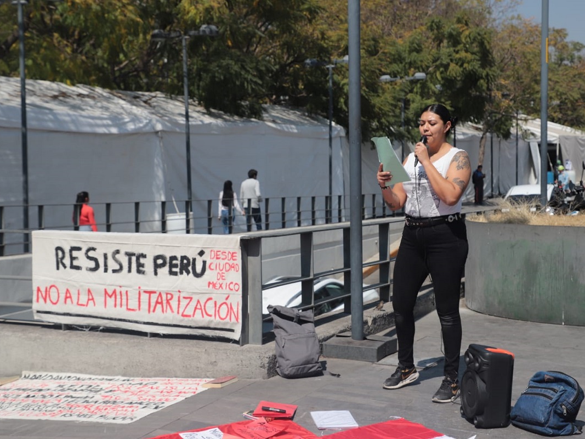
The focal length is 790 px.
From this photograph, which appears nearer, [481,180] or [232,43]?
[232,43]

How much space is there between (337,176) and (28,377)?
852 inches

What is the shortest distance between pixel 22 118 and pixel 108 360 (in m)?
10.8

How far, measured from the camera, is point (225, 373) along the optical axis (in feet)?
20.6

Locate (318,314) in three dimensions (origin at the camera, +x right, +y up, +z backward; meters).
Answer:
(0.34, -1.23, -10.30)

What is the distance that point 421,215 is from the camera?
526 cm

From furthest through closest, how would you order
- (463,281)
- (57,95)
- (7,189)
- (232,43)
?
(232,43), (57,95), (7,189), (463,281)

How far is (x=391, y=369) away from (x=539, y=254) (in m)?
2.75

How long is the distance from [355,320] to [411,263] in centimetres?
153

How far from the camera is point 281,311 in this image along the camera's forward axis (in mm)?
6348

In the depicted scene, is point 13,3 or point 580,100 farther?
point 580,100

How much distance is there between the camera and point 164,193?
2060 cm

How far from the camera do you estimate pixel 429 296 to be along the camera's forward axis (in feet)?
30.4

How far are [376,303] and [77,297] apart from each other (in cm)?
310

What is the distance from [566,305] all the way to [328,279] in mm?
5066

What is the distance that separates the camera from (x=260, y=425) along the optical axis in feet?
15.7

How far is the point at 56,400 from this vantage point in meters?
6.16

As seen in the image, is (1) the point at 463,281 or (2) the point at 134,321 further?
(1) the point at 463,281

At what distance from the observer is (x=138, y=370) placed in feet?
22.2

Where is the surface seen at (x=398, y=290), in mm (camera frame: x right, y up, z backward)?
(732, -487, -5490)

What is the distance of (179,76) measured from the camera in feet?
89.6

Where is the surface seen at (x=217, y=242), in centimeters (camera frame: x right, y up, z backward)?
(-61, -19, -653)

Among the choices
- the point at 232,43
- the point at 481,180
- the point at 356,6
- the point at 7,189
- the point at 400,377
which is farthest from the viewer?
the point at 481,180
